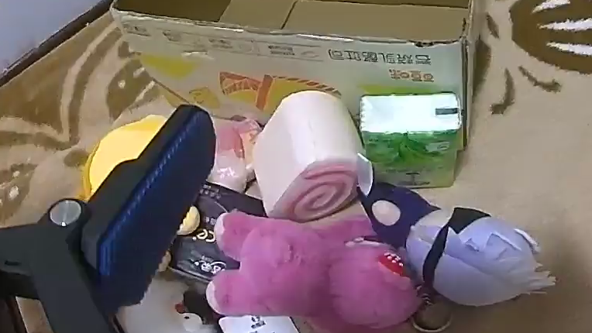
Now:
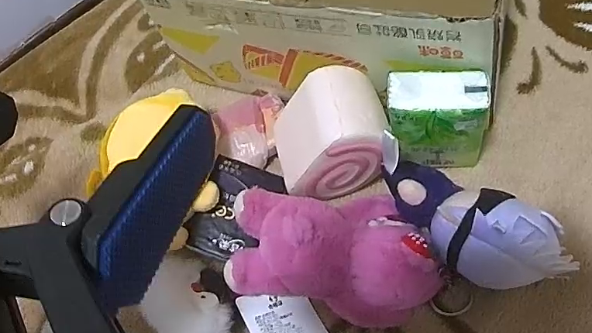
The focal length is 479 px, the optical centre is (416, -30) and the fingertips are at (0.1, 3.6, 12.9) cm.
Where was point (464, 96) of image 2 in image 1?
[435, 118]
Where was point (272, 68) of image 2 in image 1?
[249, 94]
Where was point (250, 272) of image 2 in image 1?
[232, 292]
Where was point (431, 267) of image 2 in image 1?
[408, 285]
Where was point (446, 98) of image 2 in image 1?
[418, 120]
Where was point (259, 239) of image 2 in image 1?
[240, 261]
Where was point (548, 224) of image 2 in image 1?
[523, 241]
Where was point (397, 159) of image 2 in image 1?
[371, 180]
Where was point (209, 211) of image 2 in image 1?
[190, 234]
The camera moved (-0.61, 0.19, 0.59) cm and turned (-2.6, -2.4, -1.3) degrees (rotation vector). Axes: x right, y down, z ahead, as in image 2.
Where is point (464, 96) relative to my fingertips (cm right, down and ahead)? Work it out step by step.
In image 1: (435, 118)
Lens distortion: too large to triangulate
Depth ≈ 24.5 cm
Right of the camera ≈ 2.5 cm
Down from the camera ≈ 6.6 cm
From the fingertips = (right, down, depth) - fingertips = (2.5, 6.6, 24.5) - (0.1, 3.6, 12.9) = (2.4, 3.0, 11.6) cm
Would the fingertips close on that exact spot? no
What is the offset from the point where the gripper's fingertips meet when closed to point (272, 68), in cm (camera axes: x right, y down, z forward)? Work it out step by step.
In image 1: (249, 94)
Lens distortion: too large to triangulate
Depth ≈ 30.8 cm
Right of the camera ≈ -9.8 cm
Down from the camera ≈ 6.6 cm
From the fingertips = (right, down, depth) - fingertips = (-9.8, 6.6, 30.8) - (0.1, 3.6, 12.9) = (-9.9, 3.0, 17.9) cm
Would the fingertips close on that exact spot? no
